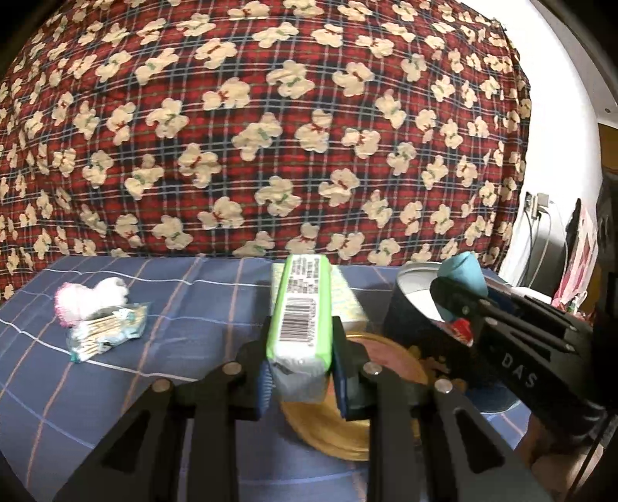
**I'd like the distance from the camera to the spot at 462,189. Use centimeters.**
45.3cm.

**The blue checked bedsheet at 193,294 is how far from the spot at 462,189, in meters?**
Approximately 0.602m.

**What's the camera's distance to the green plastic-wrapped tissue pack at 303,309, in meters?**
Looks like 0.100m.

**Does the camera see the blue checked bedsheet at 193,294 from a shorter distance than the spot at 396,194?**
yes

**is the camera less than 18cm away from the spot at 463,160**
no

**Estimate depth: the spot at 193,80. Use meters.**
The camera is 0.259m from the spot at 193,80.

